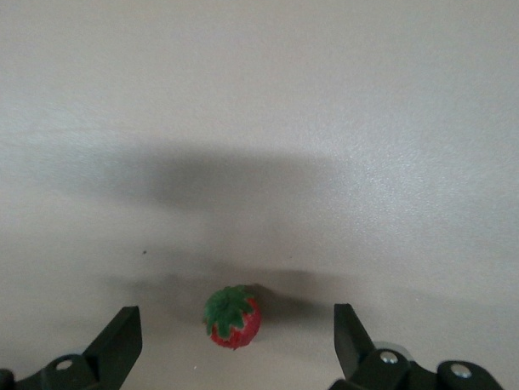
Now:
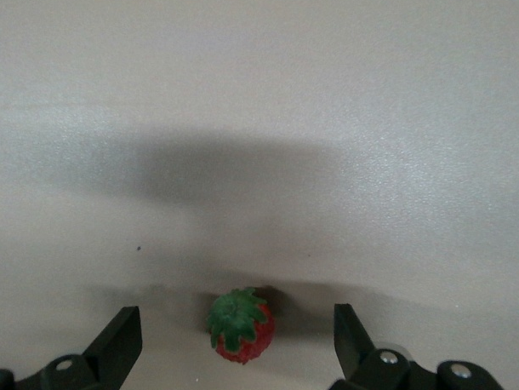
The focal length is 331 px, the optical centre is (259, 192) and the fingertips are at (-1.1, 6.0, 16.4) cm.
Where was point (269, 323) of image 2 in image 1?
[256, 313]
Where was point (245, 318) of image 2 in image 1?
[235, 310]
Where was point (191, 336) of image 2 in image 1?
[190, 326]
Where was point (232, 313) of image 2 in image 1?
[224, 306]
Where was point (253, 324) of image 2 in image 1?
[242, 315]
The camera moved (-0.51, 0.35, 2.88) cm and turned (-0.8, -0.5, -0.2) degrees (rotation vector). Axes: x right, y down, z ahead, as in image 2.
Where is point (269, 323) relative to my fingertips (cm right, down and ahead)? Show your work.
In image 1: (256, 313)
Lens distortion: small
With the camera's turn undone = (256, 313) rotated by (0.8, 0.5, 0.2) degrees = (258, 308)
Parallax in y = 308 - 323 = -15 px
Pixels from centre = 308 - 192 = 116 px
Depth = (focal length * move down - pixels from centre * move ahead) / parallax = (331 * 0.35 - 116 * 2.88) / (-15) = (115.85 - 334.08) / (-15) = -218.23 / (-15) = 14.5 cm
Right of the camera = (x - centre x) * depth / focal length = (269 - 259) * 14.5 / 331 = 0.4 cm
Down from the camera = (y - centre y) * depth / focal length = (323 - 192) * 14.5 / 331 = 5.7 cm
Offset = (right, down, depth) - fingertips = (0.4, 5.7, 14.5) - (-1.1, 6.0, 16.4) = (1.5, -0.3, -1.9) cm
Would closing now pinch that exact spot? yes
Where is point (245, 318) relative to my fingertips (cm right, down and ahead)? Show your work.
In image 1: (235, 310)
Lens distortion: small, but the parallax is too slight for a reliable depth
Depth by eye ≈ 14.5 cm
Right of the camera = (x - centre x) * depth / focal length = (245 - 259) * 14.5 / 331 = -0.6 cm
Down from the camera = (y - centre y) * depth / focal length = (318 - 192) * 14.5 / 331 = 5.5 cm
Offset = (right, down, depth) - fingertips = (-0.6, 5.5, 14.5) - (-1.1, 6.0, 16.4) = (0.5, -0.5, -1.9) cm
Would closing now pinch that exact spot? yes
